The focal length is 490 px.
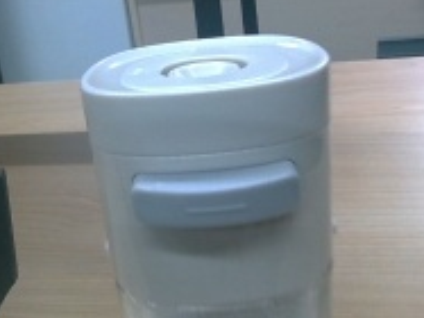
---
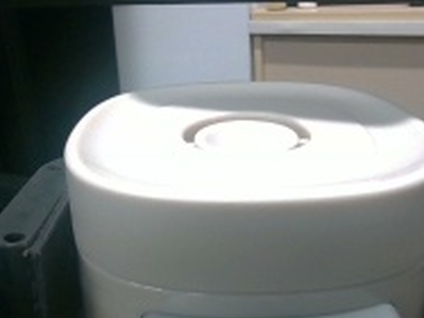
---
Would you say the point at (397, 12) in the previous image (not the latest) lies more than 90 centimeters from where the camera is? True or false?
True
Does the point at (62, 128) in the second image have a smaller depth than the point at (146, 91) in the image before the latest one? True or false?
False
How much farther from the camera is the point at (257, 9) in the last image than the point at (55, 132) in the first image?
108.8 centimeters
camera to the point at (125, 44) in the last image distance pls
174.1 centimeters
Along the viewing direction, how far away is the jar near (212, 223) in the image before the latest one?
10.7 centimeters
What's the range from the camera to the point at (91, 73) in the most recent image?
160.4 centimeters
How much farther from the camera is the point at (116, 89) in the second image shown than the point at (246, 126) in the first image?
149.6 centimeters
